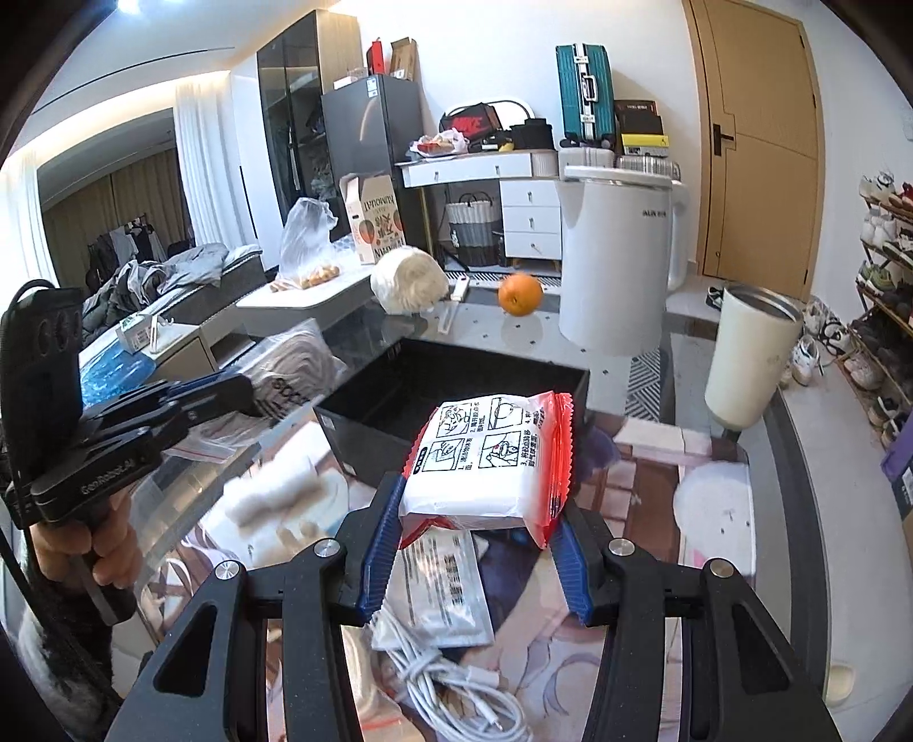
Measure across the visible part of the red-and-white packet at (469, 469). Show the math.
Physical span ≈ 5.5 cm
Endpoints: (405, 469), (571, 469)
Span in pixels = 571 - 405 = 166 px
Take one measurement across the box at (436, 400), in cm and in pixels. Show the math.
Physical span ≈ 19.2 cm
Endpoints: (323, 429), (571, 367)
Span in pixels = √((571 - 323)² + (429 - 367)²) = 256 px
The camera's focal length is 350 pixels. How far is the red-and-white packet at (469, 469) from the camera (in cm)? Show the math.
Distance = focal length × physical span / span in pixels = 350 × 5.5 / 166 = 11.6 cm
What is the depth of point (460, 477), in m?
0.106
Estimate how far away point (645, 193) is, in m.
0.288
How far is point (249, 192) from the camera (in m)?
2.386
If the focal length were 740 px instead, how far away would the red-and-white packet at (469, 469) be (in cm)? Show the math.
Distance = focal length × physical span / span in pixels = 740 × 5.5 / 166 = 24.5 cm
